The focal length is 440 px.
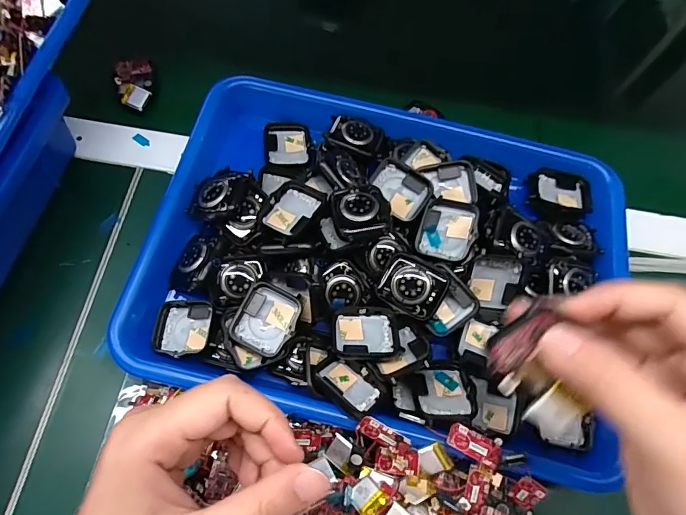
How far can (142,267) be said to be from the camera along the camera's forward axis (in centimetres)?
27.4

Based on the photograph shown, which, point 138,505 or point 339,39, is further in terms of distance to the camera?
point 339,39

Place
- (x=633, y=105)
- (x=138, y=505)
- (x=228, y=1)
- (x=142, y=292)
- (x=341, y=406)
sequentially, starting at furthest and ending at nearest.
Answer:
(x=633, y=105) → (x=228, y=1) → (x=142, y=292) → (x=341, y=406) → (x=138, y=505)

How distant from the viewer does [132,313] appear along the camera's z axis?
267 millimetres

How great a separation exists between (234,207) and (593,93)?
2.116 meters

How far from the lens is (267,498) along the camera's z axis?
0.149 metres

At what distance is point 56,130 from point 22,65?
4.8 cm

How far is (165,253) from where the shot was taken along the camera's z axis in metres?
0.288

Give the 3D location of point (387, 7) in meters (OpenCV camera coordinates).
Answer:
(0.094, -0.557, 1.039)

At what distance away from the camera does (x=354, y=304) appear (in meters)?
0.288

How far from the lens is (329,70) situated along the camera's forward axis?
1095 millimetres

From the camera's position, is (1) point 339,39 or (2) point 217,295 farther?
(1) point 339,39

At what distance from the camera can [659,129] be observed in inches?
66.49

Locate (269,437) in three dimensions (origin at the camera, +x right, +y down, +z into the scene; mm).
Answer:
(-29, 72, 166)

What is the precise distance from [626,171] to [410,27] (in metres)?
1.188

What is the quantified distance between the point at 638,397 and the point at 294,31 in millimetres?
1086

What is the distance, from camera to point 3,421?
0.939ft

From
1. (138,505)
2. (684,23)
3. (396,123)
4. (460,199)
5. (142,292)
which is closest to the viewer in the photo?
(138,505)

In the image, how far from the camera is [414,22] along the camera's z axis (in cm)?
107.6

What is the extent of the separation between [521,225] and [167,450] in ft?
0.844

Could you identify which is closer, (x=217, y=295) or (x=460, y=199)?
(x=217, y=295)

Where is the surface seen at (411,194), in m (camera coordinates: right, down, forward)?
(0.047, -0.044, 0.319)

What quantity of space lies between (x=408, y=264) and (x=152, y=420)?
18.3cm
